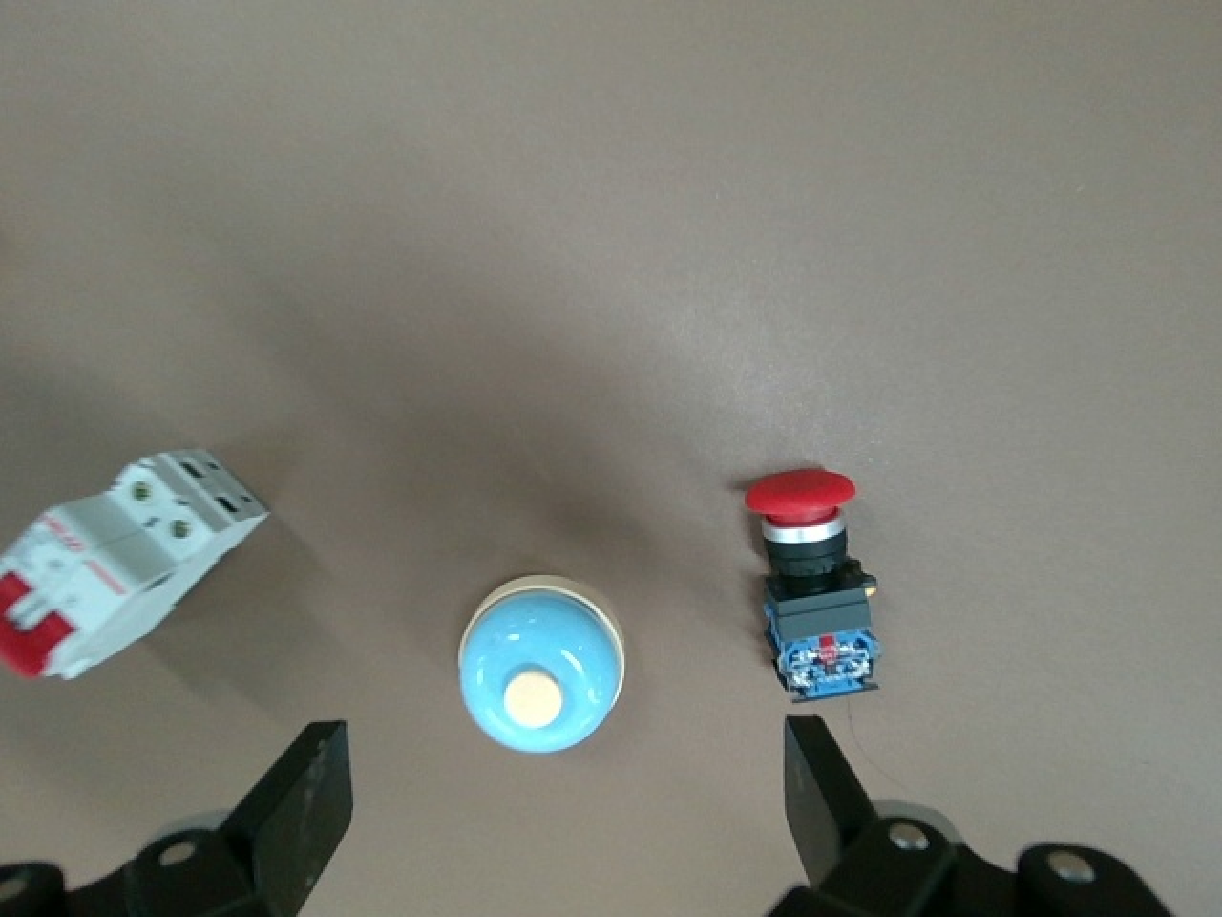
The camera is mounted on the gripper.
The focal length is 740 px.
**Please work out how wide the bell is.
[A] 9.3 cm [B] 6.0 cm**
[B]

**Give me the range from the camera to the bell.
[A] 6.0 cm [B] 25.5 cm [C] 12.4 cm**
[B]

